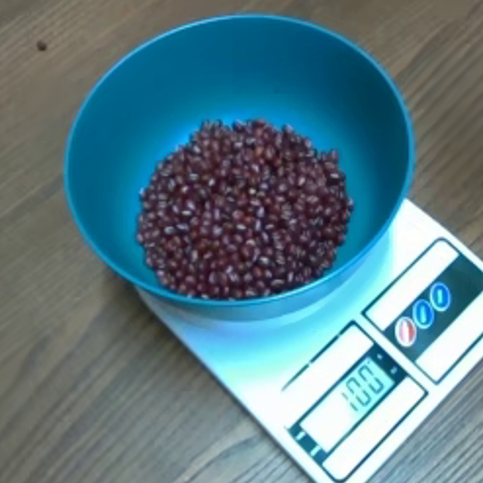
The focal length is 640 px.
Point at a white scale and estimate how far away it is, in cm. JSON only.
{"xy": [339, 370], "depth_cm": 33.7}
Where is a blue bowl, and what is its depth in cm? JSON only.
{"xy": [237, 67], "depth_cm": 36.0}
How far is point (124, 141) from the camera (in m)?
0.35
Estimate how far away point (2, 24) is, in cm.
49.2
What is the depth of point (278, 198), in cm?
34.6
